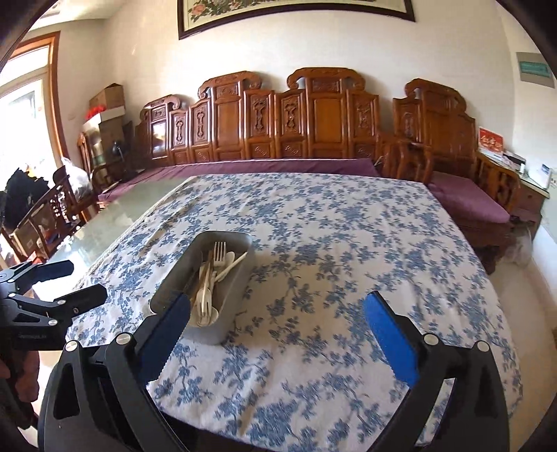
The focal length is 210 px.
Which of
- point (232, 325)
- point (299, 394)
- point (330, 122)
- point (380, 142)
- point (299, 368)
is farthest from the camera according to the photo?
point (330, 122)

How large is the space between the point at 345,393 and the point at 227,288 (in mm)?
256

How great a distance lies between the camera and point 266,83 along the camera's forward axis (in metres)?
1.244

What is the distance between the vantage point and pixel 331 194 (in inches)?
24.95

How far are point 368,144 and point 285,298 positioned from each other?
1.261m

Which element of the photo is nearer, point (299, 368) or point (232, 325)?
point (299, 368)

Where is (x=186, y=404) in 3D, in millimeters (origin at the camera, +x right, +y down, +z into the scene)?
(-118, 220, 194)

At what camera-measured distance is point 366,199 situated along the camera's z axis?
0.596 meters

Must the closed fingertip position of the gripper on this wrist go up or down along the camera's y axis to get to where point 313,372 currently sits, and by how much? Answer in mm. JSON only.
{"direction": "down", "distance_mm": 141}

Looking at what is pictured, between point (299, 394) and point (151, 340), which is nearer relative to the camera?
point (151, 340)

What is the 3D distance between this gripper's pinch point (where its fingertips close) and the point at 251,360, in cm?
18.5

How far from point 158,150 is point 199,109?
554 millimetres

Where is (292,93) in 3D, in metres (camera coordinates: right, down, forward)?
(0.105, -0.951, 1.215)

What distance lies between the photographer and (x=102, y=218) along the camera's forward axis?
0.682 meters

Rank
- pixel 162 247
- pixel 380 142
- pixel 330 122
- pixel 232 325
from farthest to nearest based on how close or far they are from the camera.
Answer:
pixel 330 122
pixel 380 142
pixel 162 247
pixel 232 325

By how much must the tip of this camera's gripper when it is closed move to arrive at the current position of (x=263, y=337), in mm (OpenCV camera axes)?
(-21, 111, 154)

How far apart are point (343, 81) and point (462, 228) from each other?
3.693 ft

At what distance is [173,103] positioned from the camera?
4.625ft

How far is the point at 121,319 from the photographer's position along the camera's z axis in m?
0.301

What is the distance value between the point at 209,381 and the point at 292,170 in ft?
3.595

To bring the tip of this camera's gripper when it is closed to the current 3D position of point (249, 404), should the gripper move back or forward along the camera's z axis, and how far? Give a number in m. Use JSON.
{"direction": "forward", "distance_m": 0.070}

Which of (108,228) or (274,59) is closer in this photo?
(108,228)

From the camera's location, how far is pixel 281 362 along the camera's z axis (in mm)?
248

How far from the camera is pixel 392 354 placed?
0.075 meters

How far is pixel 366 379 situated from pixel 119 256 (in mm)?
598

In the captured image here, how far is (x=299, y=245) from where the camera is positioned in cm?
44.6

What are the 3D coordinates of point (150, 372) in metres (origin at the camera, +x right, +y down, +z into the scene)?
(-0.052, 0.057, 0.063)
